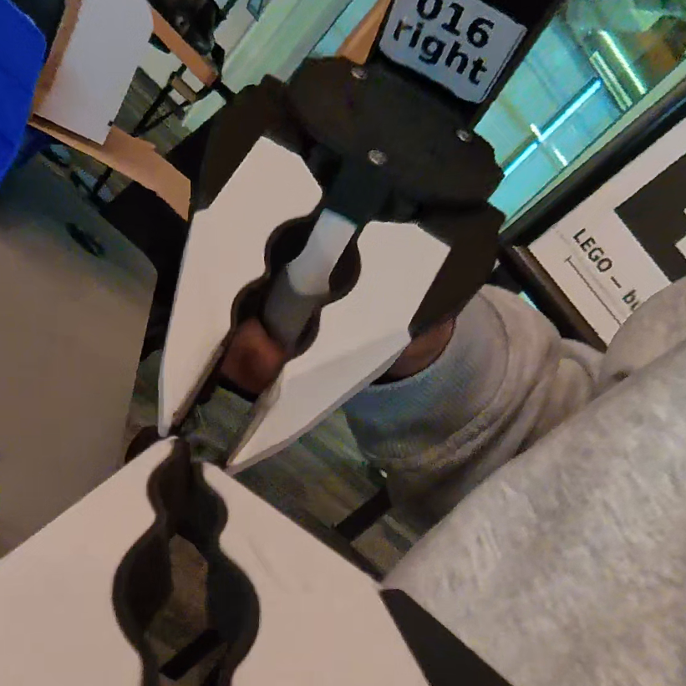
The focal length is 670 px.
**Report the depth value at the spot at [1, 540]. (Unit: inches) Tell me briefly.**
The spot at [1, 540] lies at roughly 8.3 in from the camera.

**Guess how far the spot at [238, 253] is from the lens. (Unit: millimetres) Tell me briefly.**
From the lens, the spot at [238, 253] is about 185 mm away.

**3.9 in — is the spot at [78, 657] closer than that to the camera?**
yes

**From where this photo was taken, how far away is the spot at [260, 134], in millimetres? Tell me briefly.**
The camera sees the spot at [260, 134] at a depth of 220 mm.

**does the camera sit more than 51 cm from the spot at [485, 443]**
no

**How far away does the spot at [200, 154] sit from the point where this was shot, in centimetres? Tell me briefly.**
The distance from the camera to the spot at [200, 154] is 276.2 cm.

